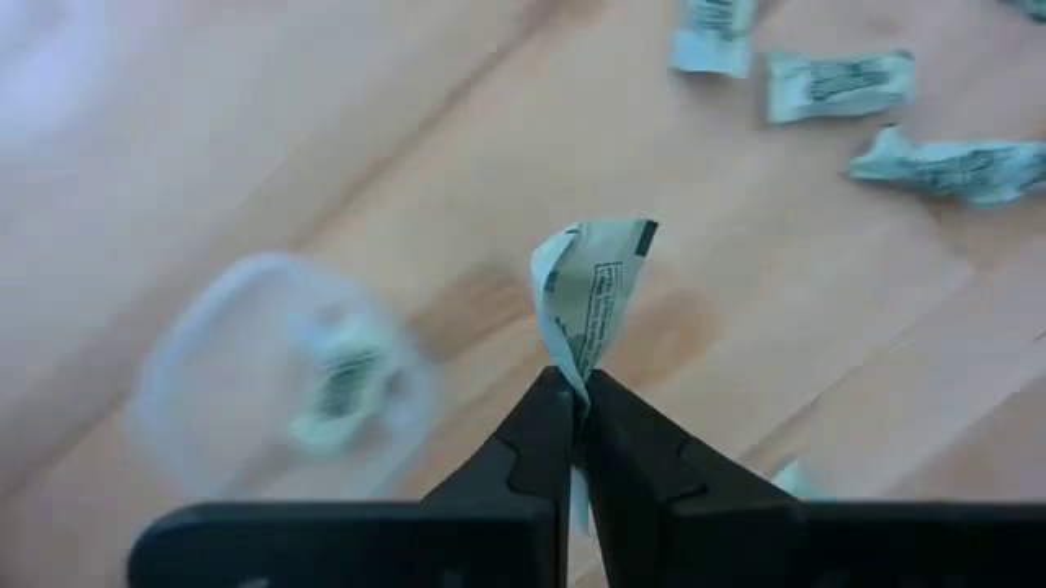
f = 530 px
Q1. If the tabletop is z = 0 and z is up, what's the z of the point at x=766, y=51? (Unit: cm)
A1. approx. 0.0 centimeters

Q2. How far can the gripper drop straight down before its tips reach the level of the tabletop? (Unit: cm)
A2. approx. 10.8 centimeters

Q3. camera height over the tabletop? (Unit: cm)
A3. approx. 21.7 centimeters

